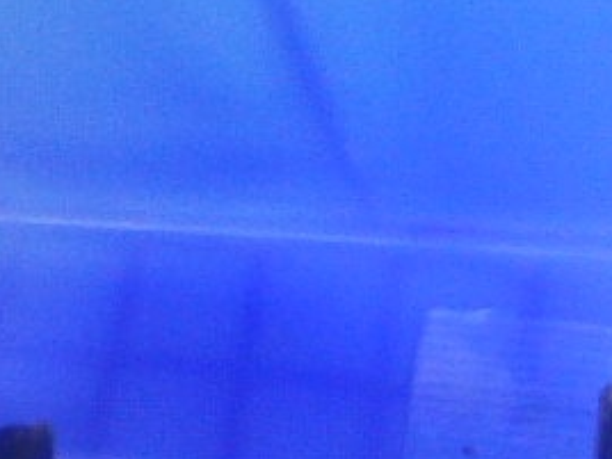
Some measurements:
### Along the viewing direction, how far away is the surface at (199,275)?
~181 mm.

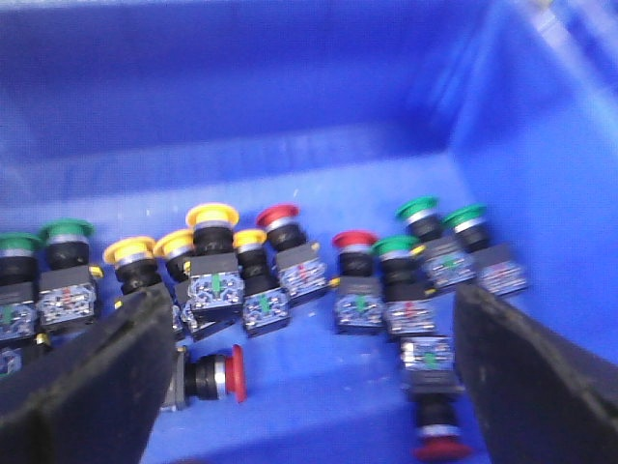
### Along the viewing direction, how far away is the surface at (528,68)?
~342 mm.

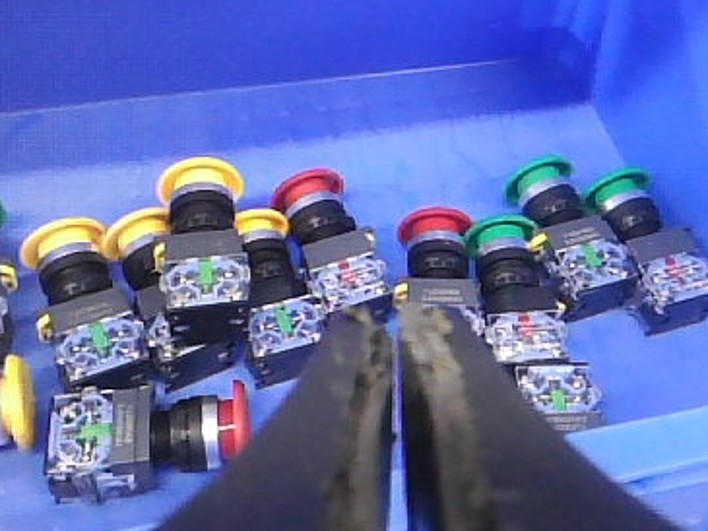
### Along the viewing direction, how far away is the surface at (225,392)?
~430 mm.

